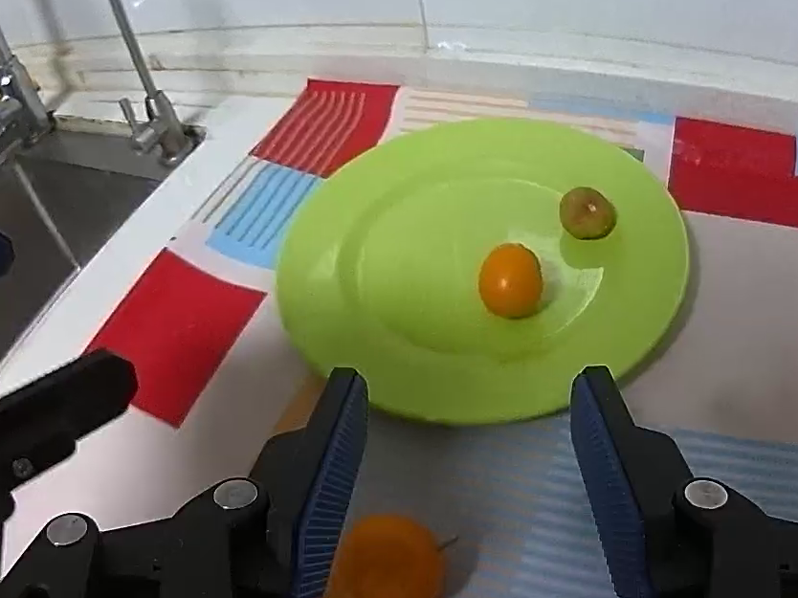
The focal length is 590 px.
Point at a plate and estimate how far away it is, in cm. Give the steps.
Pixel: (383, 250)
Edges: (276, 297), (687, 245)
Size in pixels = sqrt((687 - 276)^2 + (297 - 245)^2) = 414 px
Physical size ≈ 21.2 cm
Distance from the camera = focal length * physical size / size in pixels = 590 * 21.2 / 414 = 30.2 cm
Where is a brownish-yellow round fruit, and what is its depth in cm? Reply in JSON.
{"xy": [590, 215], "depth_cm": 30.9}
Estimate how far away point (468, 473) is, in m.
0.232
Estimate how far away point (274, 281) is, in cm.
32.6
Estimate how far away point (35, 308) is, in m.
0.344
